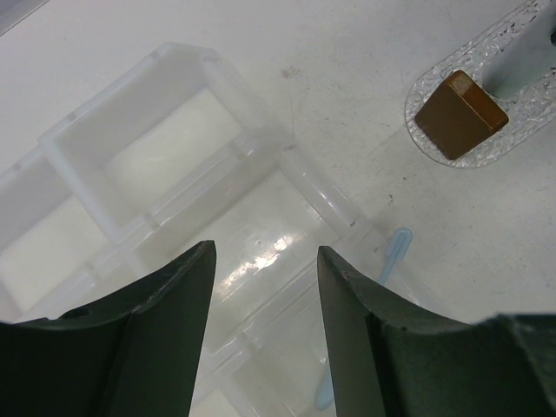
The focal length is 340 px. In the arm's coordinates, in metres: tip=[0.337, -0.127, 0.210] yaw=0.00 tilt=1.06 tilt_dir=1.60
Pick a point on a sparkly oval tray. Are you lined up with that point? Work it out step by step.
Sparkly oval tray: at (532, 108)
Spot straight below the gripper: (284, 262)
Gap right in the picture: about 0.256 m
Gap up in the picture: about 0.160 m
Picture right, in the arm's axes = (cos(yaw), sin(yaw)) = (cos(0.00), sin(0.00)) = (1.000, 0.000)
Picture up, in the arm's axes = (-sin(yaw), cos(yaw)) = (0.000, 1.000)
Move = gap right * picture right + gap up * picture up = 0.256 * (1.000, 0.000) + 0.160 * (0.000, 1.000) = (0.256, 0.160) m
Target = tip + move = (0.337, -0.127) + (0.256, 0.160) = (0.593, 0.033) m
Length of the move = sqrt(0.256^2 + 0.160^2) = 0.302 m
Lined up (within 0.02 m)? 0.302 >= 0.02, so no
